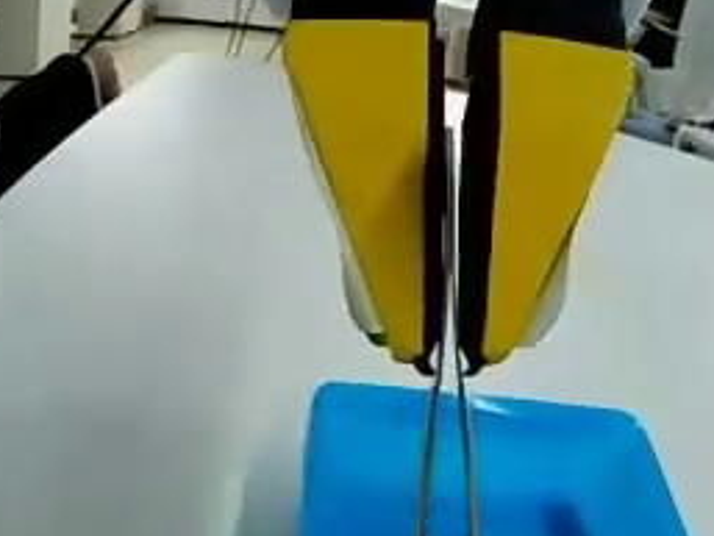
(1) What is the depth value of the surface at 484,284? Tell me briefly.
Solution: In camera coordinates, the surface at 484,284 has a depth of 7.5 centimeters.
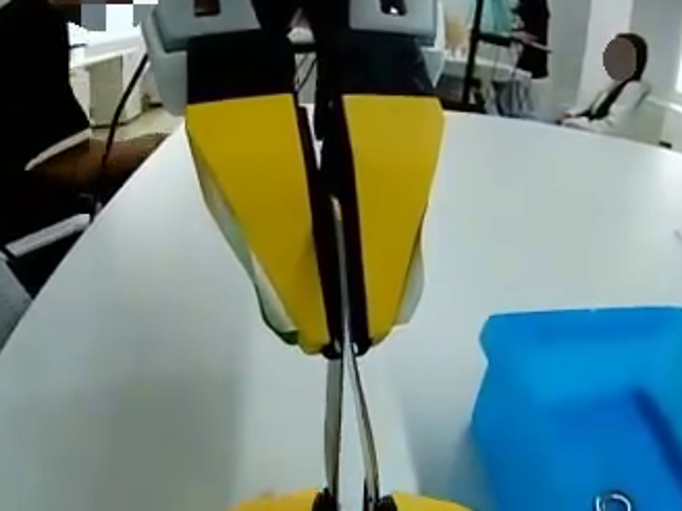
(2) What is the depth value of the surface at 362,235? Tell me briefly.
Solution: In camera coordinates, the surface at 362,235 has a depth of 7.5 centimeters.
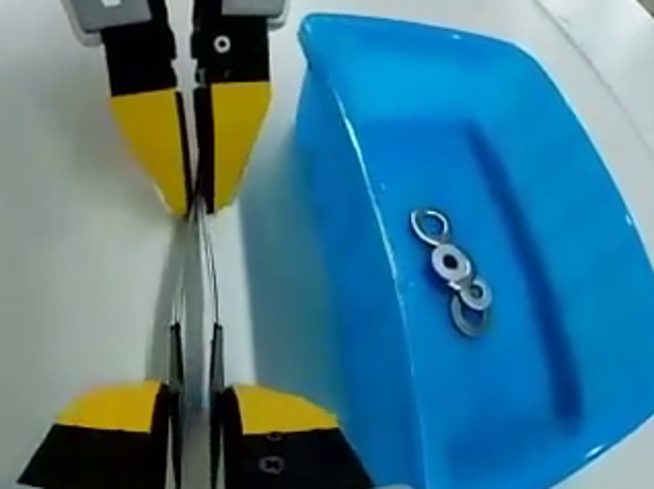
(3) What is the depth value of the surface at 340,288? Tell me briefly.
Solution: In camera coordinates, the surface at 340,288 has a depth of 14.5 centimeters.
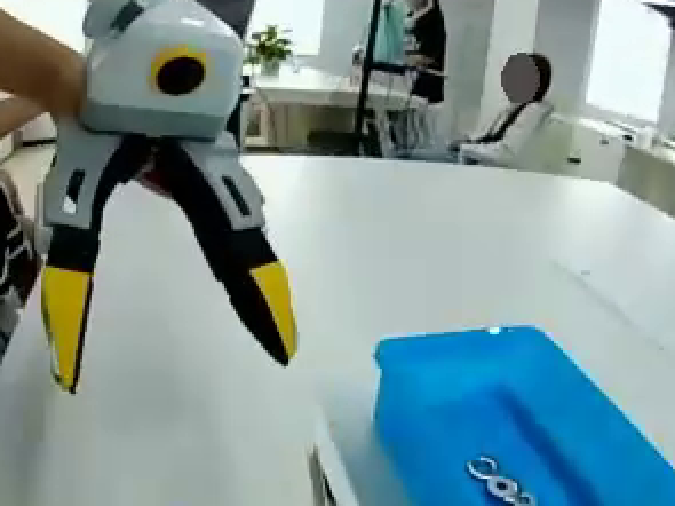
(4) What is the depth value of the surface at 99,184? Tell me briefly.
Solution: In camera coordinates, the surface at 99,184 has a depth of 20.9 centimeters.
